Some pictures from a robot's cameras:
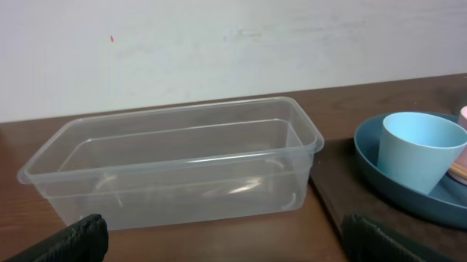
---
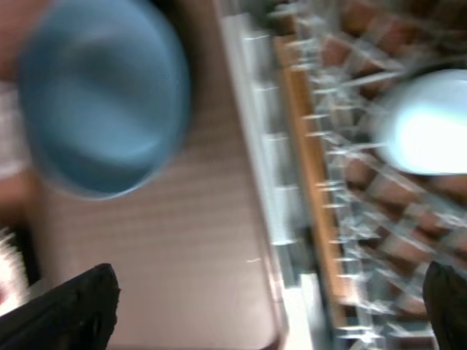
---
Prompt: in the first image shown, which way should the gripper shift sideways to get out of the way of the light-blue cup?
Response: left

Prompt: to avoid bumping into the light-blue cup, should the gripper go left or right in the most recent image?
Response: right

